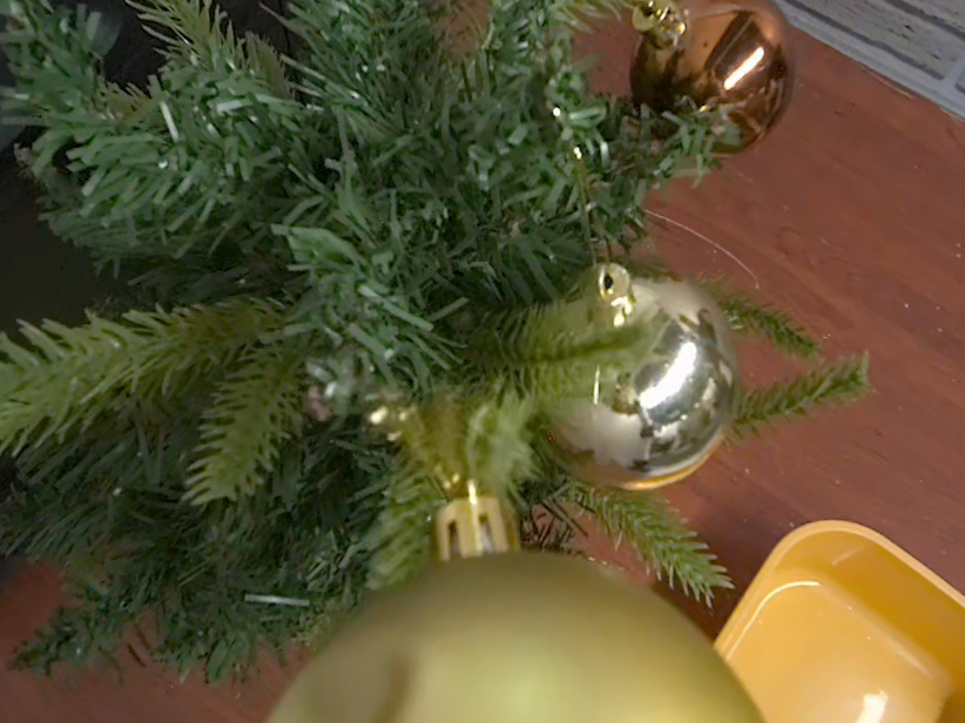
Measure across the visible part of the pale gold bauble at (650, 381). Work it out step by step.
True size ≈ 5.0 cm
Edges: (619, 486), (681, 281)
Apparent size = √((681 − 619)² + (486 − 281)²) = 214 px
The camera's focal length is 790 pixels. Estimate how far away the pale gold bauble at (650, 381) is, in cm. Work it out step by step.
Depth = focal length × true size / apparent size = 790 × 5.0 / 214 = 18.5 cm
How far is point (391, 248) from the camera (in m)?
0.161
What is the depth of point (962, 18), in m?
0.706
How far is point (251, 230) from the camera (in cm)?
20.5
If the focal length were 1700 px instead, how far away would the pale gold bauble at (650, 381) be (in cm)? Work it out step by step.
Depth = focal length × true size / apparent size = 1700 × 5.0 / 214 = 39.7 cm
